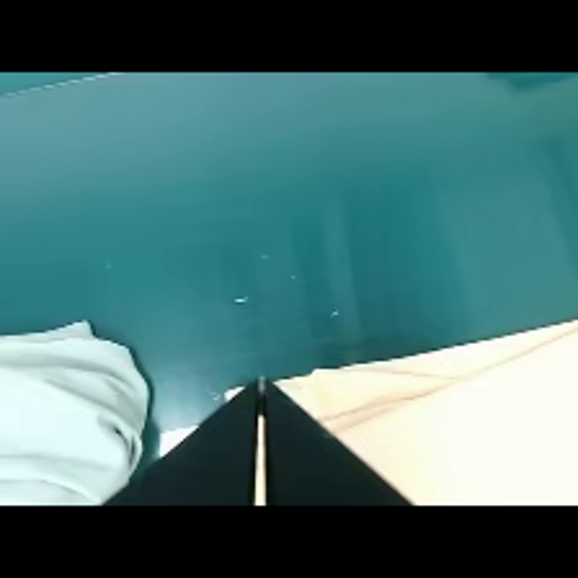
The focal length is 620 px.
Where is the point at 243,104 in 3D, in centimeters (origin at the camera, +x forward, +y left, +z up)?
(57.3, 2.4, 18.0)

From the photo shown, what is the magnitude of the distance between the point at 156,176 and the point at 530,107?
34.3cm

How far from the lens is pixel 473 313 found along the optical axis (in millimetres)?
499

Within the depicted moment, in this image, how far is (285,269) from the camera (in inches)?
20.69

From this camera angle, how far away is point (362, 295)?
1.689 ft

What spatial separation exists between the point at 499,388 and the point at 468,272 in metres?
0.098

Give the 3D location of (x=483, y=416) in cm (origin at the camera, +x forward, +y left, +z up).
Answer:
(46.8, -16.2, -8.9)

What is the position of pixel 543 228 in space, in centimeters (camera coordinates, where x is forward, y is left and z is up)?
(51.7, -22.9, 5.9)

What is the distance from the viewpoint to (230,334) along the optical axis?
510mm

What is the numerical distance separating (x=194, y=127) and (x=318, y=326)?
21.7 cm

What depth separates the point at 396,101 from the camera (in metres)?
0.567

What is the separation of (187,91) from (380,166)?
19.3cm

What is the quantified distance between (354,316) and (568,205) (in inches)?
8.19

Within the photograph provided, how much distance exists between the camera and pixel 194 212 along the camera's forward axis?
0.542m

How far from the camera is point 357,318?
50.8 centimetres

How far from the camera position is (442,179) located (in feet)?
1.779

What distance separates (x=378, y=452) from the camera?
464mm

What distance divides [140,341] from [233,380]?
8.3 centimetres
